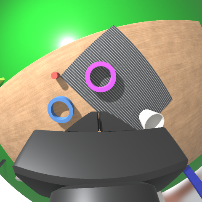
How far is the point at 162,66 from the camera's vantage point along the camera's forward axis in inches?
14.93

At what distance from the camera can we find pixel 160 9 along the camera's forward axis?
102.6 centimetres

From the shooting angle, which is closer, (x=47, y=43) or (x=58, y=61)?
(x=58, y=61)

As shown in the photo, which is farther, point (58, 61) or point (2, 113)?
point (2, 113)

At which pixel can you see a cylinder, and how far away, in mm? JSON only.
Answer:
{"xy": [55, 75], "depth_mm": 340}

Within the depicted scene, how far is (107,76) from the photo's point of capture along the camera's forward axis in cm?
37.8

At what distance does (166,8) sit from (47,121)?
2.174 metres

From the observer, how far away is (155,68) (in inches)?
14.98

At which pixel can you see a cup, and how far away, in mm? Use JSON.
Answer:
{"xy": [152, 120], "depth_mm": 416}

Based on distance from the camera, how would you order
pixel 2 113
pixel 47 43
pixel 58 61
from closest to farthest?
pixel 58 61 → pixel 2 113 → pixel 47 43

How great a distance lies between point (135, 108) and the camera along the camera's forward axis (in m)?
0.417

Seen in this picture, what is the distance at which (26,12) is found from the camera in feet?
2.996

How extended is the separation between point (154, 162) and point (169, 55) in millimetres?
483

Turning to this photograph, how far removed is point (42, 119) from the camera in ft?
1.337

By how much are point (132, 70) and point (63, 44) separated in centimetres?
112.3

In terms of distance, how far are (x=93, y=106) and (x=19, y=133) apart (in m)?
0.432

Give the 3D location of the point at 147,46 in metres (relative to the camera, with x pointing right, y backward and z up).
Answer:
(0.192, -0.356, 0.218)

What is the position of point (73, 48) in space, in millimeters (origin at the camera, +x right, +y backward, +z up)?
(-98, -345, 193)

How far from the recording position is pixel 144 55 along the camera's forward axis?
36.5cm
